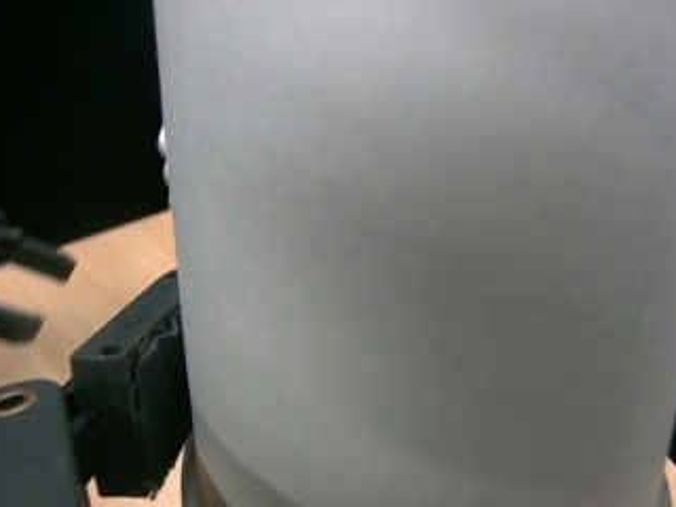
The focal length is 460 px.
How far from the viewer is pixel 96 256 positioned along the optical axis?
551mm

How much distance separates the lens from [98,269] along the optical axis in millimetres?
529

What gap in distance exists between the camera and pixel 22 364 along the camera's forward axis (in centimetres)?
40.9

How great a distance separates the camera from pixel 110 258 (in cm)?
54.8

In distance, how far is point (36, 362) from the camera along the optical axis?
1.347 ft

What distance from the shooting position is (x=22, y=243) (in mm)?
365

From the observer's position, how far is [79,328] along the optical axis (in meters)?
0.447
